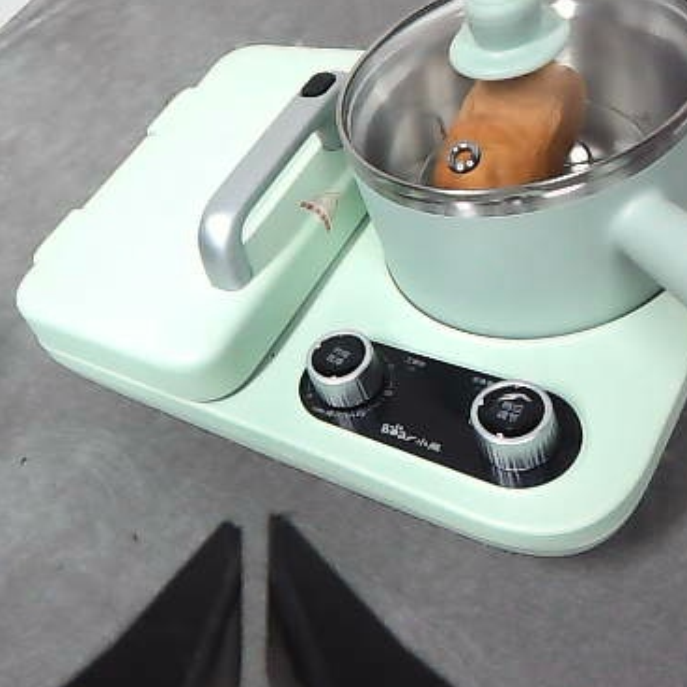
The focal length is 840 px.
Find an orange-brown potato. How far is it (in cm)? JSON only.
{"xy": [523, 124], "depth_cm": 36.1}
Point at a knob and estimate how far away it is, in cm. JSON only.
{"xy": [344, 368], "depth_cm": 39.2}
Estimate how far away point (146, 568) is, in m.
0.450
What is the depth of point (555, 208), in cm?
32.7
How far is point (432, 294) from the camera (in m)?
0.397
